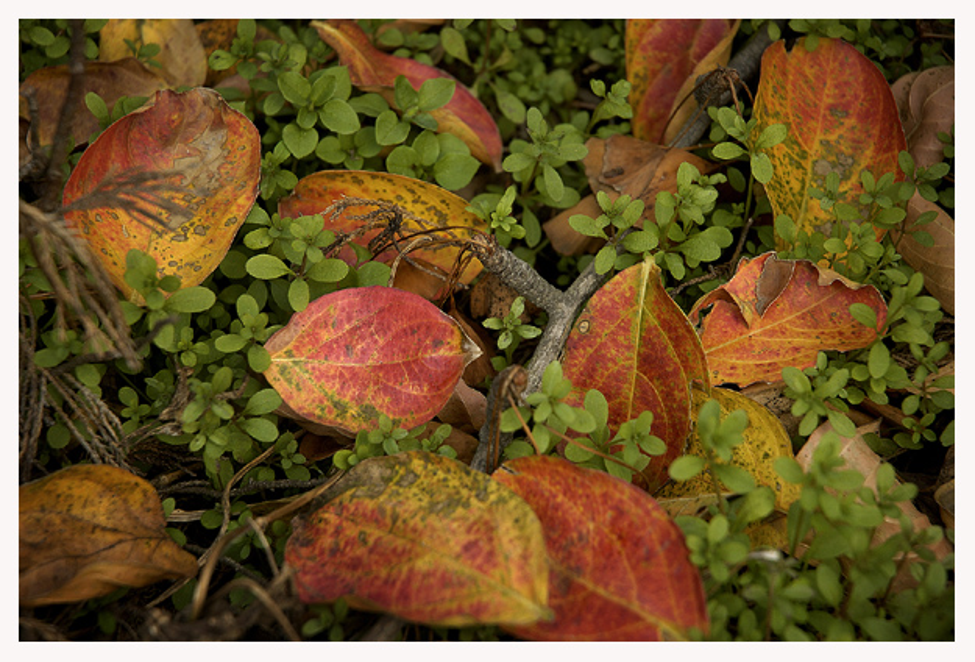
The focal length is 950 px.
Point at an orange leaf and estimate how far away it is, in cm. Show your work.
Location: (425, 545)
Opposite edges: (297, 530), (546, 564)
Apparent size = √((546 - 297)² + (564 - 530)²) = 251 px
Real size ≈ 6.4 cm
Depth = focal length · real size / apparent size = 950 · 6.4 / 251 = 24.2 cm
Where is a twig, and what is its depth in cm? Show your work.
Location: (743, 71)
Opposite edges: (680, 145), (779, 19)
Apparent size = √((779 - 680)² + (145 - 19)²) = 160 px
Real size ≈ 5.7 cm
Depth = focal length · real size / apparent size = 950 · 5.7 / 160 = 33.8 cm
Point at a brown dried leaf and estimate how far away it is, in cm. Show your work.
Location: (92, 536)
Opposite edges: (21, 537), (191, 555)
Apparent size = √((191 - 21)² + (555 - 537)²) = 171 px
Real size ≈ 4.6 cm
Depth = focal length · real size / apparent size = 950 · 4.6 / 171 = 25.6 cm
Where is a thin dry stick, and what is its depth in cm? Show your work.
Location: (241, 530)
Opposite edges: (156, 600), (343, 472)
Apparent size = √((343 - 156)² + (600 - 472)²) = 227 px
Real size ≈ 5.8 cm
Depth = focal length · real size / apparent size = 950 · 5.8 / 227 = 24.3 cm
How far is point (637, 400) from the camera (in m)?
0.276
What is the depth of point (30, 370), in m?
0.262
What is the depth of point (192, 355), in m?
0.275
